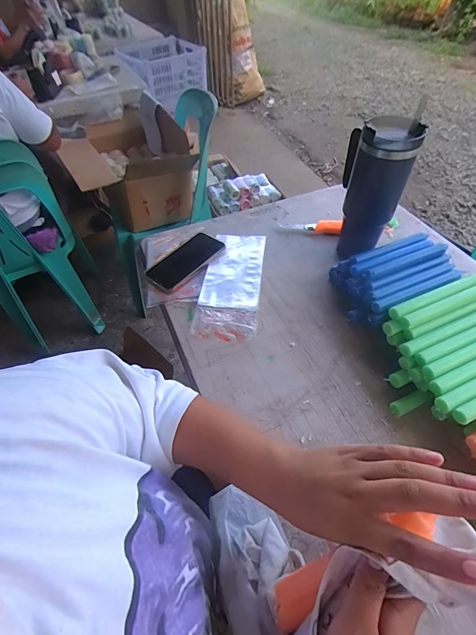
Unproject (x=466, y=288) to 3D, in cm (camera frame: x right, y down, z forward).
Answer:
(34.0, -4.3, 48.9)

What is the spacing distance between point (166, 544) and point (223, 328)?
318mm

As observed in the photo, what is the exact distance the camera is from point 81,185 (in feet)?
3.372

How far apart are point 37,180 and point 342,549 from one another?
108.2 cm

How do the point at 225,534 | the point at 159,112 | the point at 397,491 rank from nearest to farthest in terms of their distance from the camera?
the point at 397,491 < the point at 225,534 < the point at 159,112

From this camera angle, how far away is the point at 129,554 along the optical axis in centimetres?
23.0

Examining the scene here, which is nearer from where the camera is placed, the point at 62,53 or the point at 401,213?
the point at 401,213

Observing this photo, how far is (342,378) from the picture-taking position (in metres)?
0.486

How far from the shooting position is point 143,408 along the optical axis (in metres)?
0.347

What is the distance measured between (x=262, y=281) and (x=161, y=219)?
79.7 cm

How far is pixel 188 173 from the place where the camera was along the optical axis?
1.132 m

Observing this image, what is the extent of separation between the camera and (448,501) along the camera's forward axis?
8.02 inches

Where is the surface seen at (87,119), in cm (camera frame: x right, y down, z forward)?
(-55.3, -72.9, 120.5)

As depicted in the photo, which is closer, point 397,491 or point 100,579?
point 100,579

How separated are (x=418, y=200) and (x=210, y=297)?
199.1cm

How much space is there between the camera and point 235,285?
0.589m

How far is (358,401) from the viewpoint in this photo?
46.2 cm

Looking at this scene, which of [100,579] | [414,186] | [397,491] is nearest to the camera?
[100,579]

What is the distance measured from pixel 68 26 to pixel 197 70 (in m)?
0.670

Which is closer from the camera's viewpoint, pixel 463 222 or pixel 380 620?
pixel 380 620

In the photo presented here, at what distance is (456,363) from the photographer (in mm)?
424

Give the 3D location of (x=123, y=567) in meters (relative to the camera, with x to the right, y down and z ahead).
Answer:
(-0.076, 0.166, 0.218)

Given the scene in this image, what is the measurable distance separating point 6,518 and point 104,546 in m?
0.066
